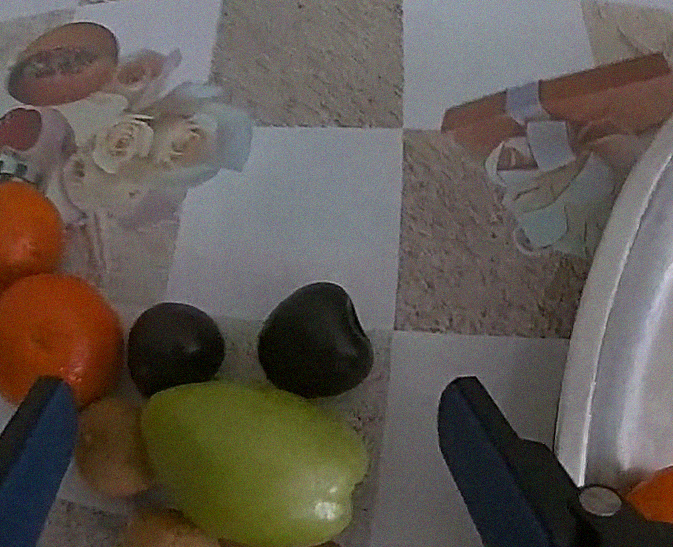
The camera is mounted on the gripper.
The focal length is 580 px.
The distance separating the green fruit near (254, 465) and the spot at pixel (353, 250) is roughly 7.1 centimetres.
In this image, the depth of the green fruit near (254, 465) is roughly 11.7 centimetres.
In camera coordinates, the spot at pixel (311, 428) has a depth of 12.3 centimetres.
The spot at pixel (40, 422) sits 9.1 centimetres from the camera.
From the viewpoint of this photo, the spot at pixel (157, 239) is 17.3 centimetres away.
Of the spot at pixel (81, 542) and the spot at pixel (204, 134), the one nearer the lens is the spot at pixel (81, 542).
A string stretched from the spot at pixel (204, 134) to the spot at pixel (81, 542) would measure 13.5 centimetres.
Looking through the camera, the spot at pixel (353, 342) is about 13.9 centimetres away.
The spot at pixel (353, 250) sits 16.5 centimetres from the camera.
